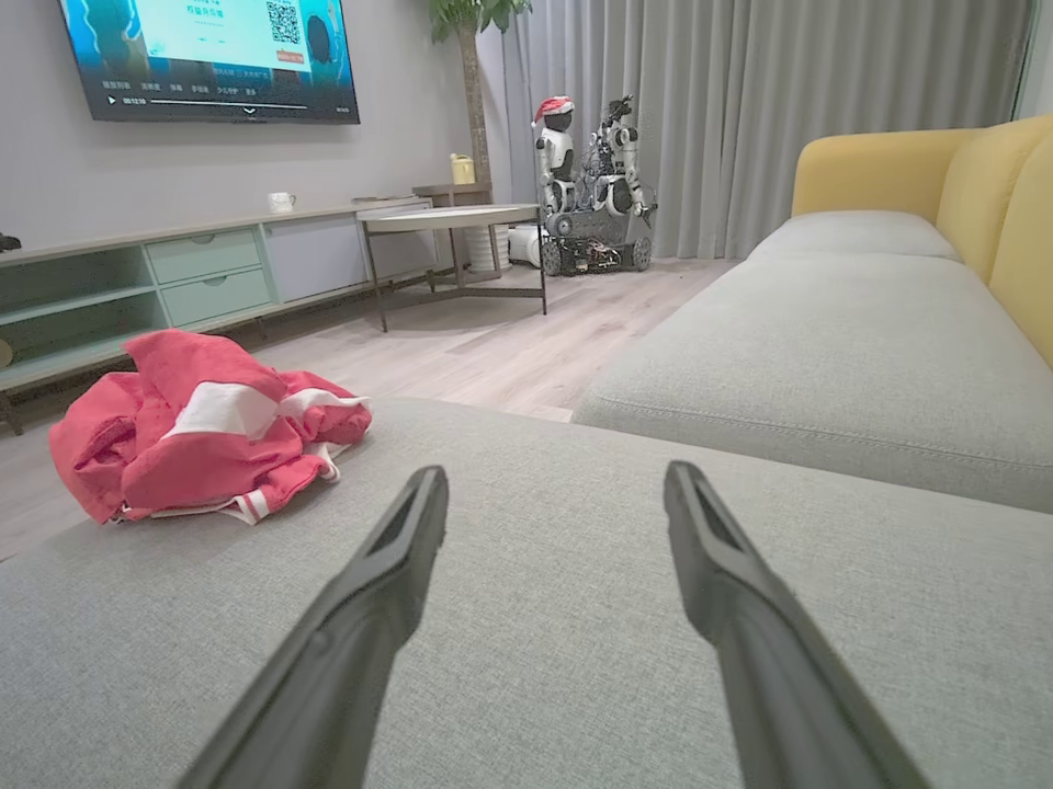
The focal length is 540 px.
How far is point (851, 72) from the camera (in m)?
2.933
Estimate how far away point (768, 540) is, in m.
0.323
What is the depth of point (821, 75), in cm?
300.0
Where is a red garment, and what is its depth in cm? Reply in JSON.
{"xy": [203, 434], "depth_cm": 36.4}
